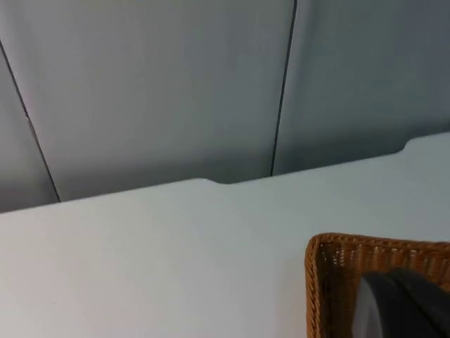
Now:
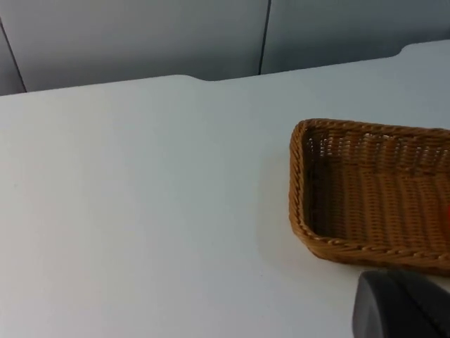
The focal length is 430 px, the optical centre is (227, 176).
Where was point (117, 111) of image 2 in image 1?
[143, 220]
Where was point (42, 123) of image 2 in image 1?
[74, 235]
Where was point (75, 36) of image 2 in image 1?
[105, 150]
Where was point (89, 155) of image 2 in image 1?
[118, 269]
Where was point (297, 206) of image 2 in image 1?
[314, 330]
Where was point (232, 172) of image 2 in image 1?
[250, 284]
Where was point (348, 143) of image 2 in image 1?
[359, 255]
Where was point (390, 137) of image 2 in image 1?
[398, 251]
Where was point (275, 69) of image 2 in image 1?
[286, 165]
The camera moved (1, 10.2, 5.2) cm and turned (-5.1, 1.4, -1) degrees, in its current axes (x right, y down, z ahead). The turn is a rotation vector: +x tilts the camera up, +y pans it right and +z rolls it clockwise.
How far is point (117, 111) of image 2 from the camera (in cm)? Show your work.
Same point in image 1: (143, 220)
Lens distortion: small
With the camera's turn undone = (143, 220) rotated by (5.1, -1.4, 1) degrees = (132, 180)
Shift in y = 180 - 111 = 69 px
Pixels from centre = 180 - 176 = 4 px
Depth = (focal length * move down - pixels from centre * move ahead) / shift = (430 * 10.2 - 4 * 5.2) / 69 = (4386 - 20.8) / 69 = 4365.2 / 69 = 63.3 cm
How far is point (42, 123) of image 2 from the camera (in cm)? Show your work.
Same point in image 1: (74, 235)
Lens distortion: small
With the camera's turn undone = (74, 235) rotated by (5.1, -1.4, 1) degrees = (63, 194)
Shift in y = 194 - 123 = 71 px
Pixels from centre = 194 - 176 = 18 px
Depth = (focal length * move down - pixels from centre * move ahead) / shift = (430 * 10.2 - 18 * 5.2) / 71 = (4386 - 93.6) / 71 = 4292.4 / 71 = 60.5 cm
